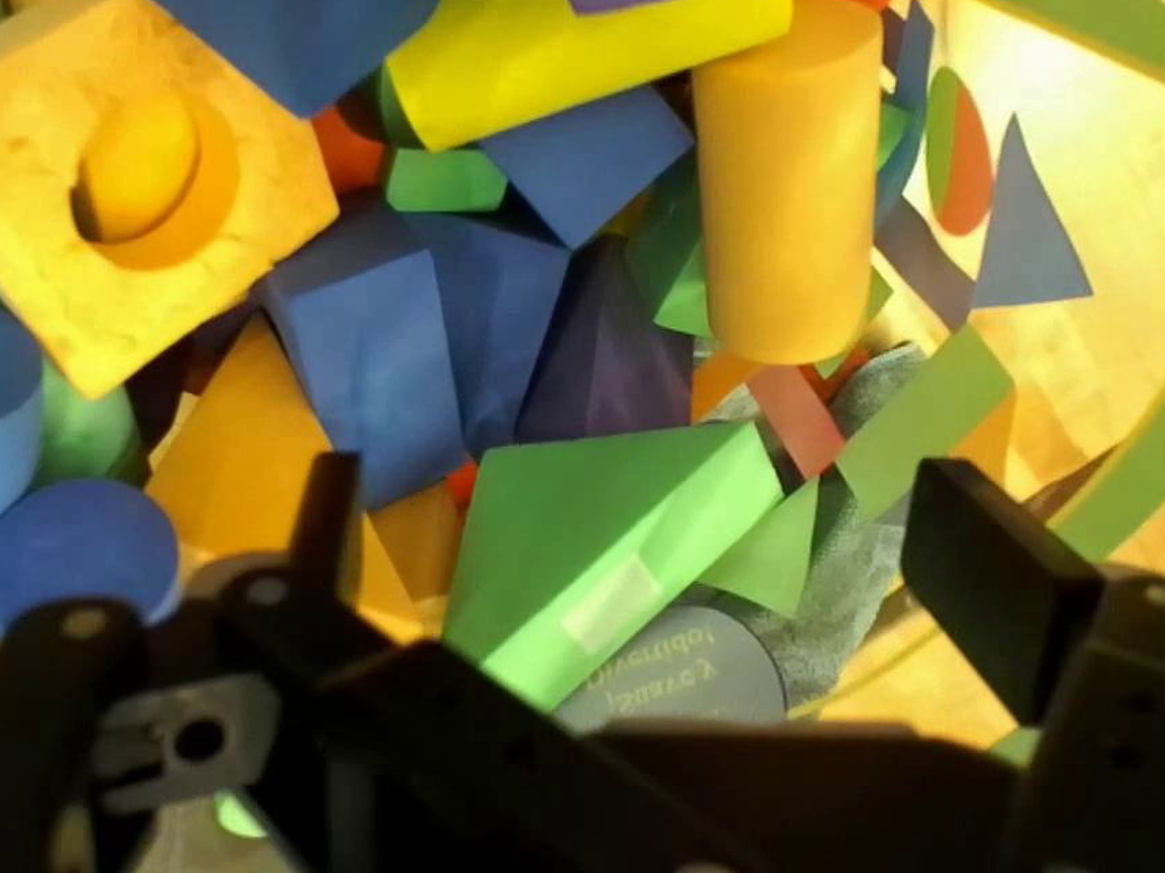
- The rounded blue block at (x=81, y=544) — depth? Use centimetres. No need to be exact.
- About 20 cm
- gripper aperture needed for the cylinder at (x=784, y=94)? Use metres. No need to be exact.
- About 0.04 m
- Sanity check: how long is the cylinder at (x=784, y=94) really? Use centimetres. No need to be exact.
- About 8 cm
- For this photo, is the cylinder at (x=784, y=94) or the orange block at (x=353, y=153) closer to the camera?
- The cylinder
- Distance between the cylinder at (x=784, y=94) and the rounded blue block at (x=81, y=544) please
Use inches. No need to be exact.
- About 7 in
